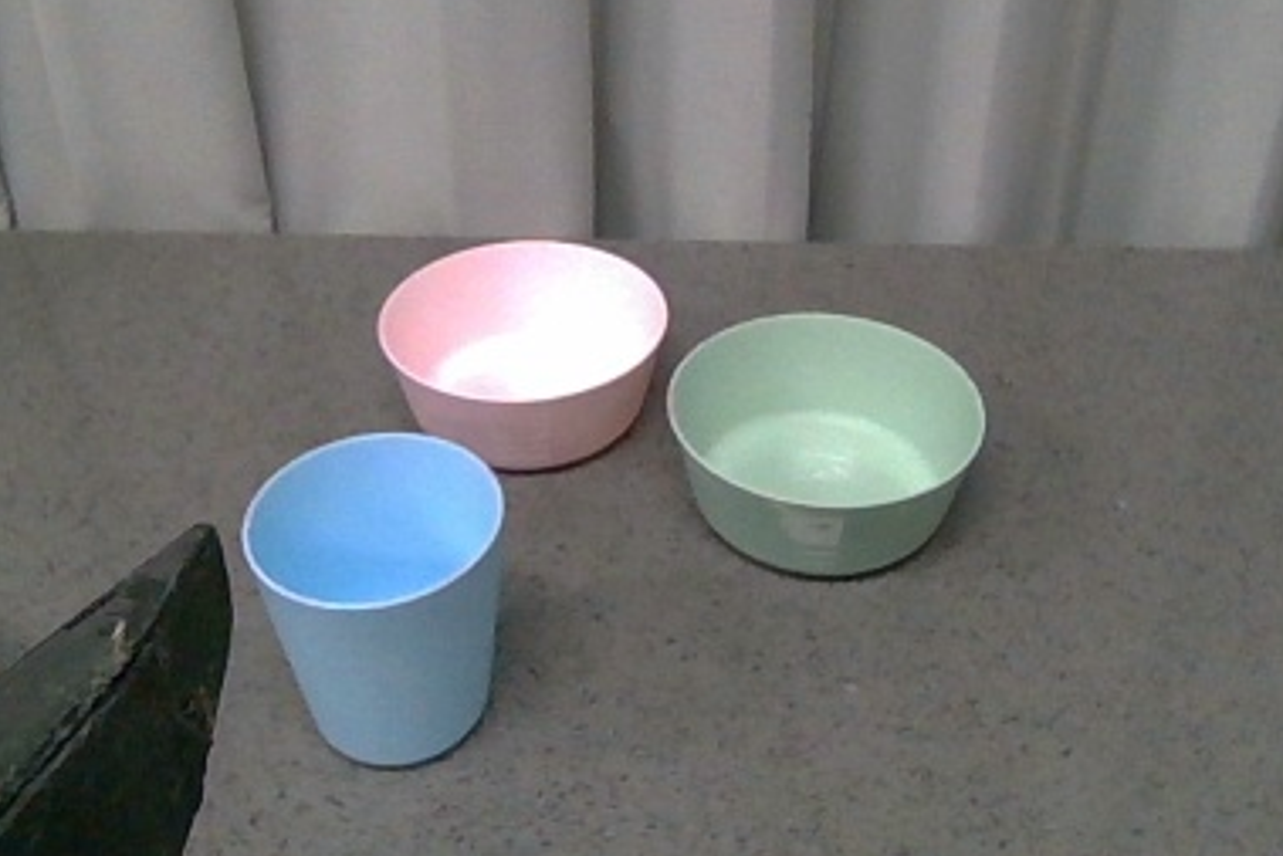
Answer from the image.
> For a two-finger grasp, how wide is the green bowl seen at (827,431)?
4.4 inches
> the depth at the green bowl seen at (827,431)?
21.8 inches
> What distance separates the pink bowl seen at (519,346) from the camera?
23.9 inches
